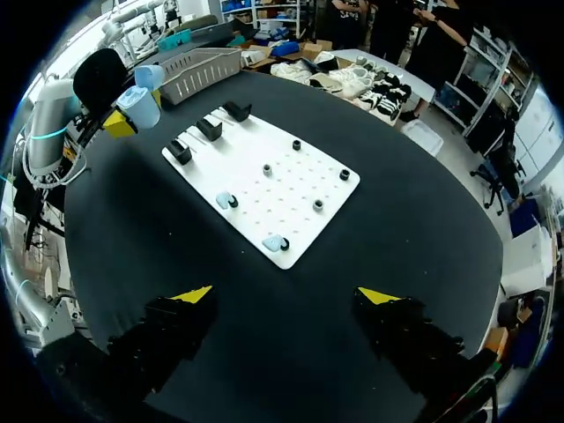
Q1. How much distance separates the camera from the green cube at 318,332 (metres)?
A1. This image doesn't seem to have a green cube in it.

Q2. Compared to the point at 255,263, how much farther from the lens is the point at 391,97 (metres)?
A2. 0.415 meters

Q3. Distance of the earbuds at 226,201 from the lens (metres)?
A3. 0.188 meters

